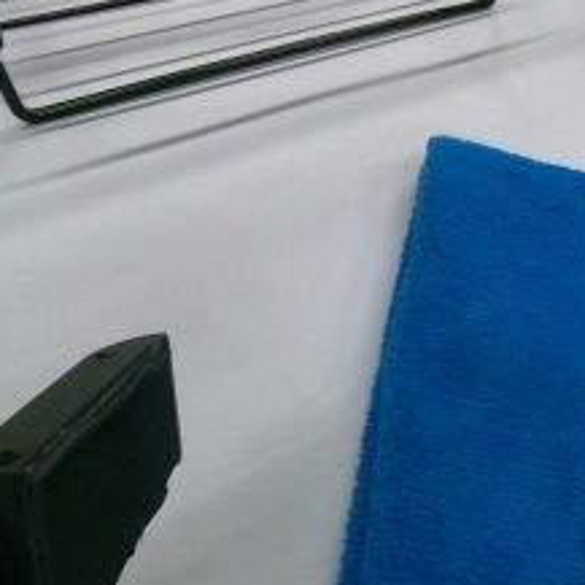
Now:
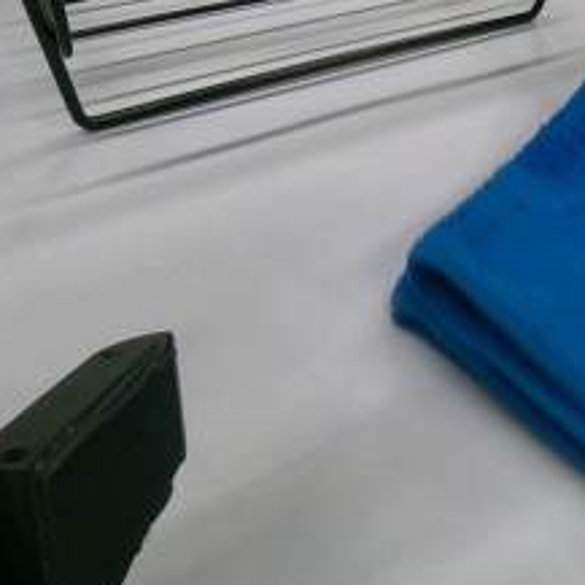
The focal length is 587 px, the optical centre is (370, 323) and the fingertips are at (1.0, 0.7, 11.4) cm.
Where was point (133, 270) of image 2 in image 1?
[77, 269]
